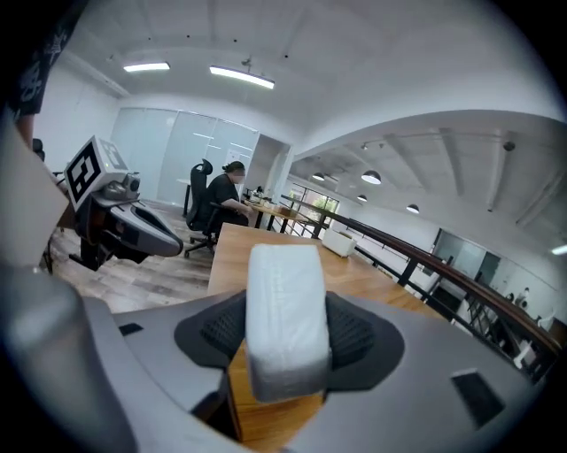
Question: the depth at pixel column 308, row 121?
Answer: 10.5 ft

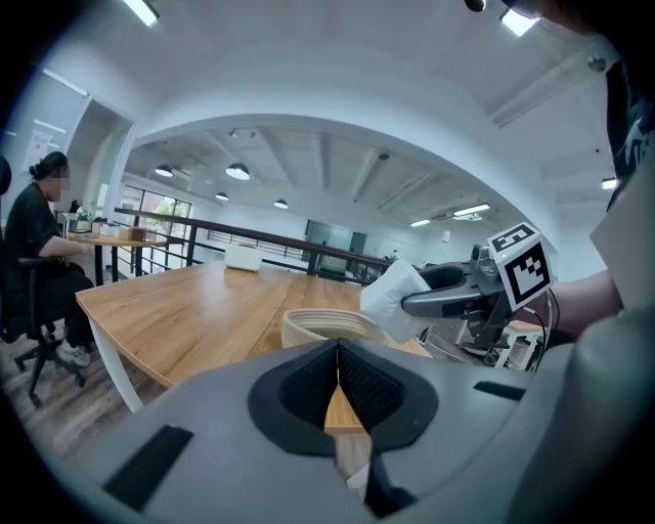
Question: the depth at the holder near column 325, row 329?
Answer: 1.2 ft

